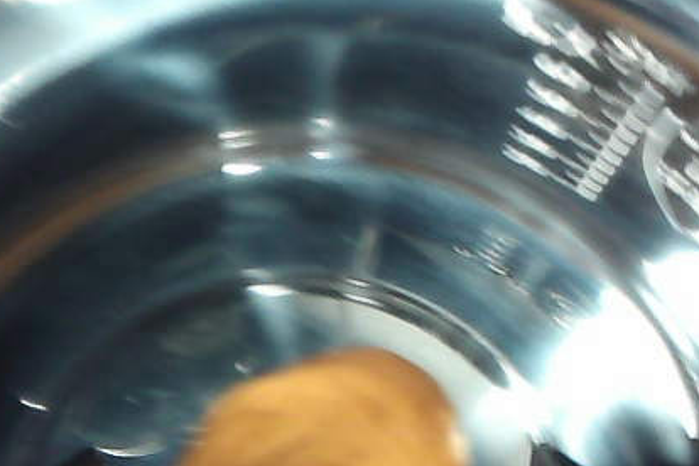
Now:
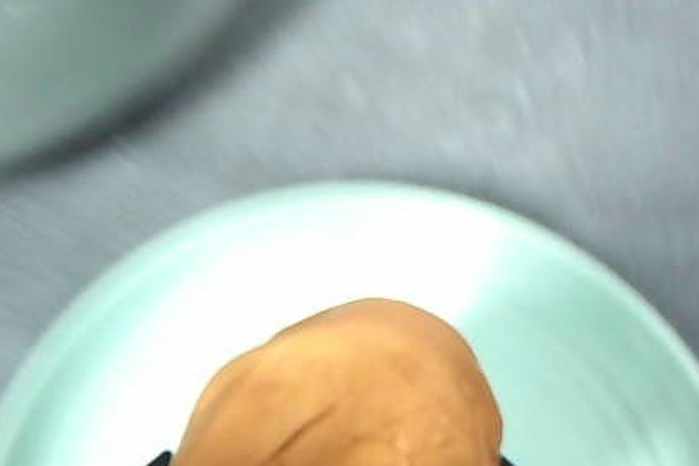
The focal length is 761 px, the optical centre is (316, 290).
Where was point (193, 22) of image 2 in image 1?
out of view
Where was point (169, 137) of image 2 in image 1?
out of view
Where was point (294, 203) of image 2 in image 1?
out of view
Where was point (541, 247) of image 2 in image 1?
out of view
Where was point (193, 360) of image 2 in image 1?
out of view
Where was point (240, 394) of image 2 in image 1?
moved
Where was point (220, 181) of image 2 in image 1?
out of view
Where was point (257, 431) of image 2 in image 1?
moved
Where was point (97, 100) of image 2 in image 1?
out of view
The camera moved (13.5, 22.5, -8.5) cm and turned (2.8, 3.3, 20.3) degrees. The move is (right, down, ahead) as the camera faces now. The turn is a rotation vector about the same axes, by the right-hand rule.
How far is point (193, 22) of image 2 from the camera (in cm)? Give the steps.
Same point in image 1: out of view, so can't triangulate
Depth by eye ≈ 22.4 cm
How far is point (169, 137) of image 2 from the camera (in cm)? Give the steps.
Same point in image 1: out of view, so can't triangulate
Depth by eye ≈ 25.4 cm
